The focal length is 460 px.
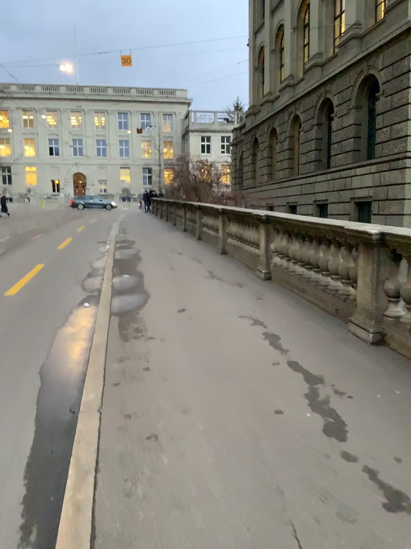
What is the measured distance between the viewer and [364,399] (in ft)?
10.5

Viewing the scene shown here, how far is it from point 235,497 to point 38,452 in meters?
1.32

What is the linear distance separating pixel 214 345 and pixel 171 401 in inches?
46.5

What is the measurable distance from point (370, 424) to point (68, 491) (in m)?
1.82

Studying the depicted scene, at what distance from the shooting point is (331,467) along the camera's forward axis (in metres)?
2.46

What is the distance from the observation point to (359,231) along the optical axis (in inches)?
174

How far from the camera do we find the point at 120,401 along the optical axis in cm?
333

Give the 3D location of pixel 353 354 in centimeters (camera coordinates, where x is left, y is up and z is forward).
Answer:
(-131, -75, 402)

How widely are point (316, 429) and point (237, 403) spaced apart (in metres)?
0.62

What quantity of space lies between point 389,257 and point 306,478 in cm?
233

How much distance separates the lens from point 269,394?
336cm

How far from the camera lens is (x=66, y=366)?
4.22 meters

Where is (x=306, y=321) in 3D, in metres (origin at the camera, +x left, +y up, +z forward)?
(-1.11, -0.58, 4.99)

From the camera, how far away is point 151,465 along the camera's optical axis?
254 centimetres

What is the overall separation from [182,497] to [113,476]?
1.37ft

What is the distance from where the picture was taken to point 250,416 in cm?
306

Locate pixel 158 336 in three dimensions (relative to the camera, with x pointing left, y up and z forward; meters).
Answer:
(0.48, -0.70, 4.72)

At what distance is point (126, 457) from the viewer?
2.63 m
